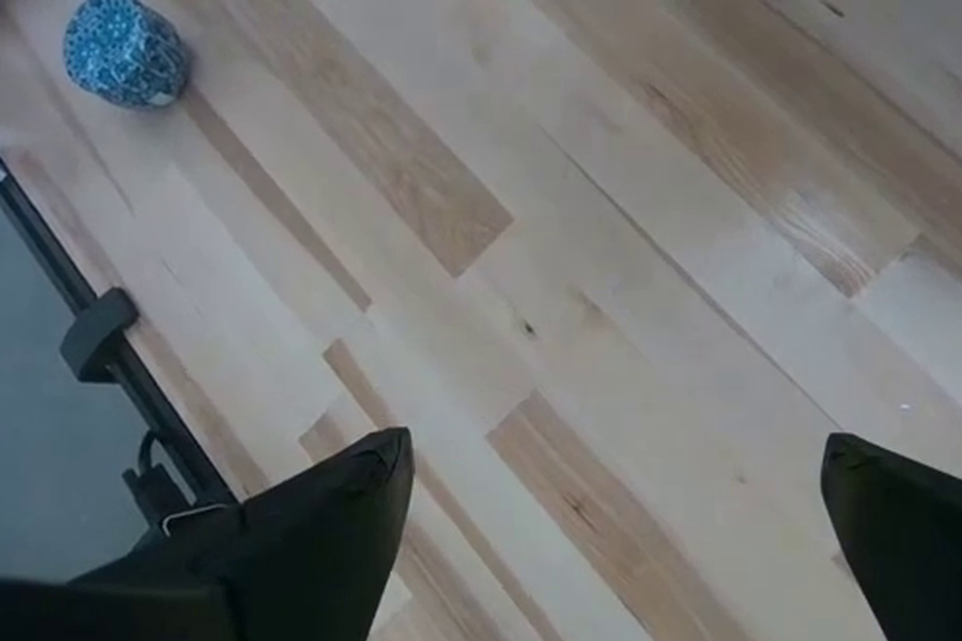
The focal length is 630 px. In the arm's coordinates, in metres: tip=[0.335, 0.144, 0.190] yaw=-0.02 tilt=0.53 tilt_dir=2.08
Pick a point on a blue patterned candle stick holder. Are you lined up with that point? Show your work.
Blue patterned candle stick holder: pixel (124, 51)
Going straight down, the gripper lands at: (703, 426)
Error right in the picture: about -0.322 m
Error up in the picture: about 0.216 m
Picture right, in the arm's axes = (cos(yaw), sin(yaw)) = (cos(-0.02), sin(-0.02)) = (1.000, -0.020)
Picture up, in the arm's axes = (-sin(yaw), cos(yaw)) = (0.020, 1.000)
Move = error right * picture right + error up * picture up = -0.322 * (1.000, -0.020) + 0.216 * (0.020, 1.000) = (-0.318, 0.222) m
New position = tip + move = (0.335, 0.144) + (-0.318, 0.222) = (0.017, 0.366) m
Length of the move = sqrt((-0.318)^2 + 0.222^2) = 0.388 m
Lined up (within 0.02 m)? 0.388 >= 0.02, so no
